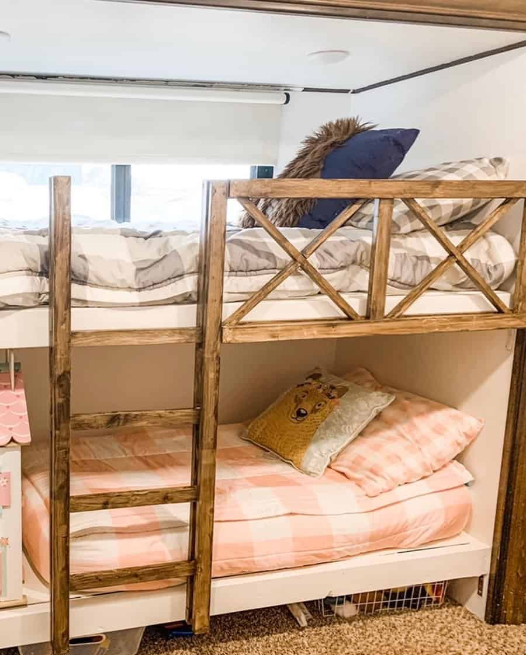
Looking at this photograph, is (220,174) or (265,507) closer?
(265,507)

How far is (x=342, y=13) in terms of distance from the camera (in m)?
1.93

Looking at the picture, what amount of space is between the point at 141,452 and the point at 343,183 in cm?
125

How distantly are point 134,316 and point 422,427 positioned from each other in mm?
1166

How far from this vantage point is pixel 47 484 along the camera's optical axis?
7.70ft

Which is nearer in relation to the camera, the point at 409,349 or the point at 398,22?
the point at 398,22

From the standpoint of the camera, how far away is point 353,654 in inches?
92.5

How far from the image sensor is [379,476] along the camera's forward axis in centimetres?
252

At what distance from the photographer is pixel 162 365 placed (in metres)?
3.07

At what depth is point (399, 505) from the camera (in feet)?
8.13

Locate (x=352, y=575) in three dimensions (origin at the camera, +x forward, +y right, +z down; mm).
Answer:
(2379, 272, 756)

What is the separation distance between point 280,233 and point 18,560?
3.60 ft

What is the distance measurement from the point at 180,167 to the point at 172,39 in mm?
1248

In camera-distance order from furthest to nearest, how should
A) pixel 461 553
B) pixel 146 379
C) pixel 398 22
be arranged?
1. pixel 146 379
2. pixel 461 553
3. pixel 398 22

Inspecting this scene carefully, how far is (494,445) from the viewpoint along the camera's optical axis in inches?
100

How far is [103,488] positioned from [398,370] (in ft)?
4.06

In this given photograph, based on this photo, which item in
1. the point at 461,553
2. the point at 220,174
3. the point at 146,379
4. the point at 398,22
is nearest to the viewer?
the point at 398,22

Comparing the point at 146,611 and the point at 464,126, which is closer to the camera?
the point at 146,611

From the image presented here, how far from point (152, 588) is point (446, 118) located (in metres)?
1.87

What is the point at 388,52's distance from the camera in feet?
8.71

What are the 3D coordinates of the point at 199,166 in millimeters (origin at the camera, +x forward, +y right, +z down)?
(3711, -304, -768)

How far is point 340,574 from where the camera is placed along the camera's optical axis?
93.0 inches

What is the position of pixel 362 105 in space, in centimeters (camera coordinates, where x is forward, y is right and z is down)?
(340, 43, -97)
